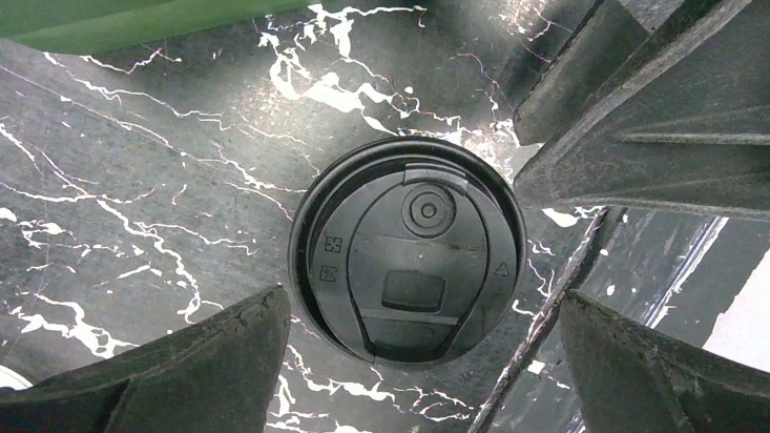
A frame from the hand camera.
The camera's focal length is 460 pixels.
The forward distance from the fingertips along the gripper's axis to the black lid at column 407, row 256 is 1.2 centimetres.
